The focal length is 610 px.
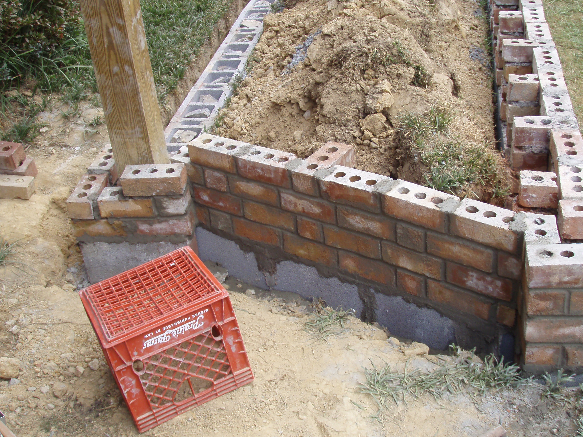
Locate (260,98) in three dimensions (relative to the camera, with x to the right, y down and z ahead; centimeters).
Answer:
(-24, -94, 473)

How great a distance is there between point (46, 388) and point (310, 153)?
206cm

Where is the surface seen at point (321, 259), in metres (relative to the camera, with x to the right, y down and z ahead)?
(0.18, 0.24, 3.58)

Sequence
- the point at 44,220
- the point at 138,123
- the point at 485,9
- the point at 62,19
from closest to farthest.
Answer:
the point at 138,123 < the point at 44,220 < the point at 62,19 < the point at 485,9

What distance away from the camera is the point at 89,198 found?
3713mm

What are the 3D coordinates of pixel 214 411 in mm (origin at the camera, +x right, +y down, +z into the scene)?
(-352, 880, 2821)

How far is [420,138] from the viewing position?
360cm

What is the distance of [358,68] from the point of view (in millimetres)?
4058

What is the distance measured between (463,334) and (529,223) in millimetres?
783

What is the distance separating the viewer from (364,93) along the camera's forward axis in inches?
158

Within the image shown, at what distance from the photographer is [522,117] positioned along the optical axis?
3.61 m

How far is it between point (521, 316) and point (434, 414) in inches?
24.0

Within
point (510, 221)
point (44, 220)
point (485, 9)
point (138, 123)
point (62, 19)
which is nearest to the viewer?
point (510, 221)

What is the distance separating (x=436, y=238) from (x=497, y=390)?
0.76 m

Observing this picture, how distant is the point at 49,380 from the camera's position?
3.12 m

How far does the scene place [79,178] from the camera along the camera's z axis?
15.0ft

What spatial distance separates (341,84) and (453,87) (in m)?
1.10

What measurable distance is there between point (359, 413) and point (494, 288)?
89cm

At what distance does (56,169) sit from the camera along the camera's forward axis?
4.62 metres

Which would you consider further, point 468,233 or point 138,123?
point 138,123

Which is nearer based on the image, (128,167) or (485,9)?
(128,167)

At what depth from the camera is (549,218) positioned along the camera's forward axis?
2.74 metres

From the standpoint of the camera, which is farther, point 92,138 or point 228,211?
point 92,138
